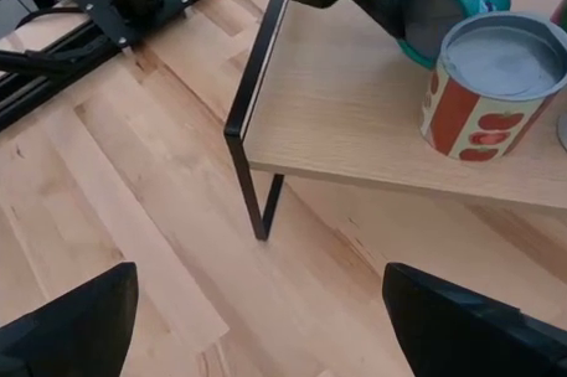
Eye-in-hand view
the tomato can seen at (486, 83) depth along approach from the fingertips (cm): 12.9
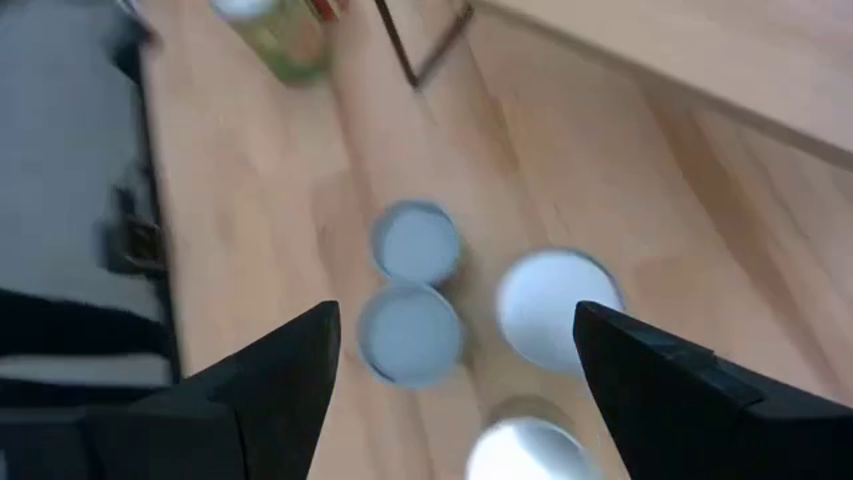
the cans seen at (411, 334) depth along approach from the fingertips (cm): 13.0
